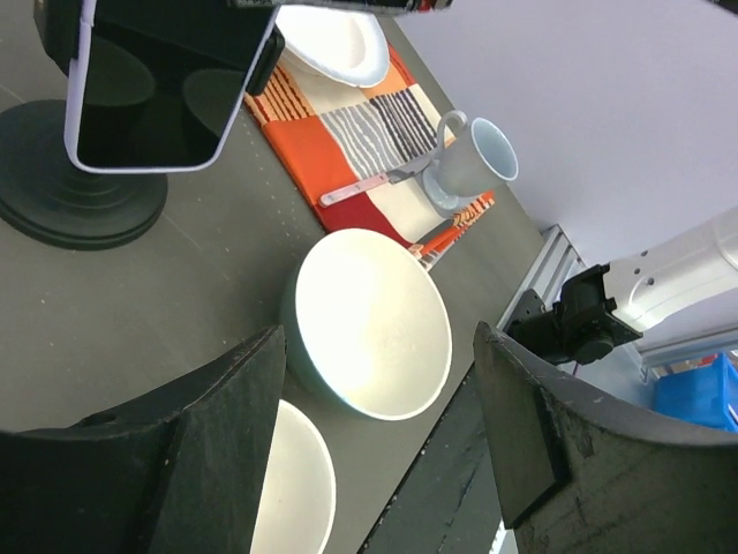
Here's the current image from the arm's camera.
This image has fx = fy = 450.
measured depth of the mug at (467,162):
21 inches
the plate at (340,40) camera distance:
22 inches
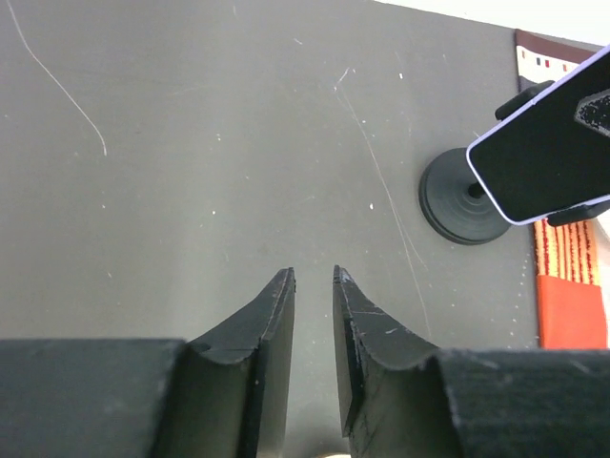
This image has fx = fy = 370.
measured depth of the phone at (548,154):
9 inches
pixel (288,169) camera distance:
16 inches
